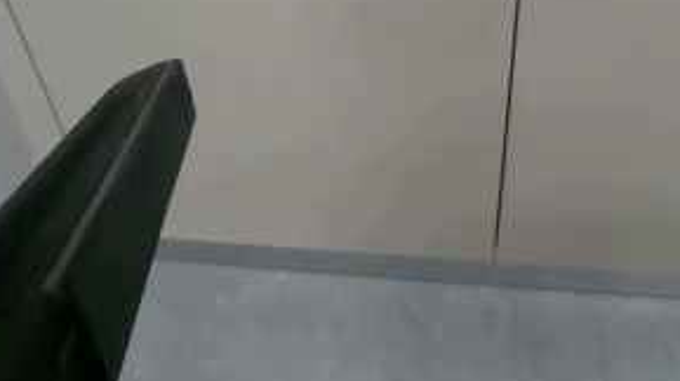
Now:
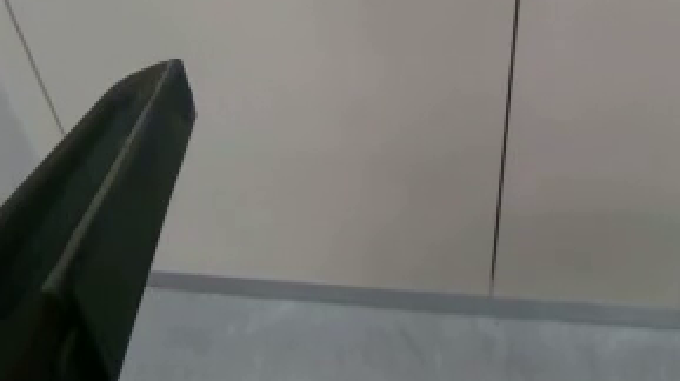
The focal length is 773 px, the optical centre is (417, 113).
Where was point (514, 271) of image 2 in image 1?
[518, 240]
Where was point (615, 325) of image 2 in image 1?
[623, 296]
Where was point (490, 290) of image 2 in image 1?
[494, 255]
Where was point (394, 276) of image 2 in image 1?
[392, 240]
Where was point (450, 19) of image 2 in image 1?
out of view
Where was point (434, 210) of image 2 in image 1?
[434, 167]
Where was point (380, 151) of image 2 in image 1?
[377, 101]
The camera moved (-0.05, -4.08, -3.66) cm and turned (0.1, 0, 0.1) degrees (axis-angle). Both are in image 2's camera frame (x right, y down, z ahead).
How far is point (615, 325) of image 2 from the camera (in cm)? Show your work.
Same point in image 1: (623, 296)
Lens distortion: small
Corrected for the turn = (623, 296) rotated by (-0.1, 0, -0.1) degrees = (623, 297)
Parallax in y = 297 - 325 = -28 px
Pixels from centre = 297 - 113 = 184 px
Depth = (focal length · move down - pixels from centre · move ahead) / parallax = (773 · (-4.08) - 184 · (-3.66)) / (-28) = (-3153.84 - (-673.44)) / (-28) = -2480.4 / (-28) = 88.6 cm
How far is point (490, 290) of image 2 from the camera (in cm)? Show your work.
Same point in image 1: (494, 255)
Lens distortion: small
Corrected for the turn = (494, 255) rotated by (-0.1, 0, -0.1) degrees = (494, 256)
Parallax in y = 256 - 290 = -34 px
Pixels from centre = 256 - 113 = 143 px
Depth = (focal length · move down - pixels from centre · move ahead) / parallax = (773 · (-4.08) - 143 · (-3.66)) / (-34) = (-3153.84 - (-523.38)) / (-34) = -2630.46 / (-34) = 77.4 cm
